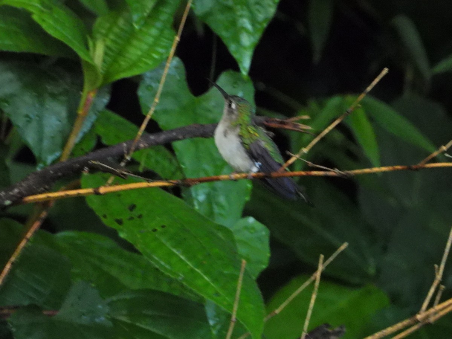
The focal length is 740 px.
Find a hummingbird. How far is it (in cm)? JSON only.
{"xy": [251, 146], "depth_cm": 48.5}
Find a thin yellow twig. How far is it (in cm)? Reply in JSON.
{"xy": [336, 120], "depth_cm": 38.3}
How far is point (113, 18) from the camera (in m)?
0.45
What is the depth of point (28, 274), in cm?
43.5
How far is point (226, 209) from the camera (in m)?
0.47
